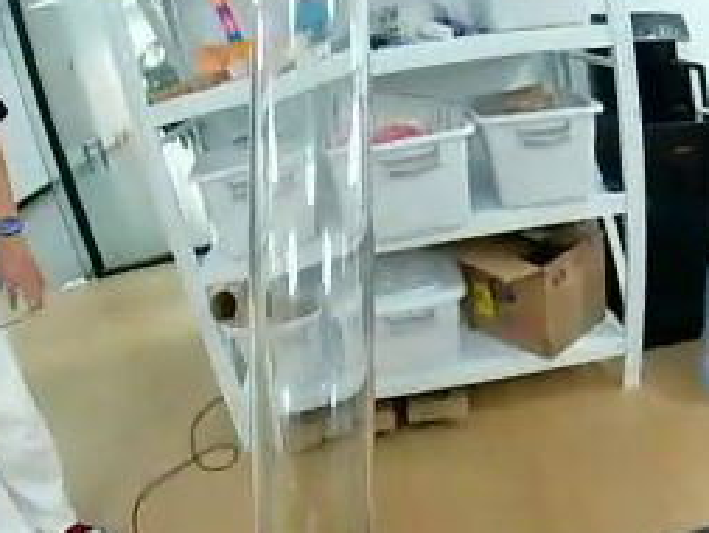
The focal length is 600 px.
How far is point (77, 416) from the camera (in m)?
2.14
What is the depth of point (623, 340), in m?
1.52
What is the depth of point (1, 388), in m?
1.23
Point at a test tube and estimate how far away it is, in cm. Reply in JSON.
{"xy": [306, 74], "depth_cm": 9.0}
